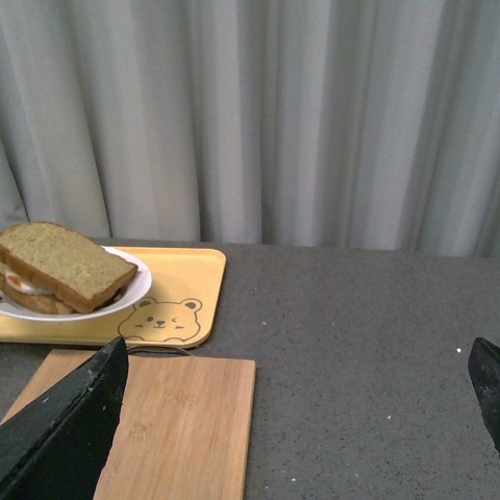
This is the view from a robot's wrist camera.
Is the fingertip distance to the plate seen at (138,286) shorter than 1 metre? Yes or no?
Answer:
Yes
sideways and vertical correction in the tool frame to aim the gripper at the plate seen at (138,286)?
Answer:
Left: 0.156 metres and down: 0.223 metres
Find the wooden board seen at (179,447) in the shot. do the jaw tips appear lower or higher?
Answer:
Higher
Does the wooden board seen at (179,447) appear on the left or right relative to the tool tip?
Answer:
Left
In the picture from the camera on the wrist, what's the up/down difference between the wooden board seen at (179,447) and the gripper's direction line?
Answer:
Down: 0.265 metres
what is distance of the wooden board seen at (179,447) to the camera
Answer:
0.370 metres
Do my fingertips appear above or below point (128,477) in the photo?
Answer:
Above
